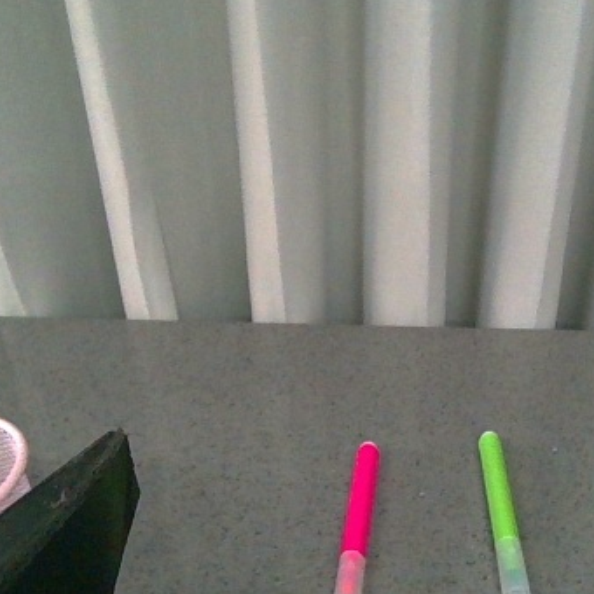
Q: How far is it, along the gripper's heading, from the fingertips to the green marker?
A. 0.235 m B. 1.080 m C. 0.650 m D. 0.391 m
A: A
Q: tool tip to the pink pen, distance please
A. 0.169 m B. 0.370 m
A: B
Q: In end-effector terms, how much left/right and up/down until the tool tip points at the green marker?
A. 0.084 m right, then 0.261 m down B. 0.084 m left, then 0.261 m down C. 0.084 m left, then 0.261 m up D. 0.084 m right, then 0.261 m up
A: A
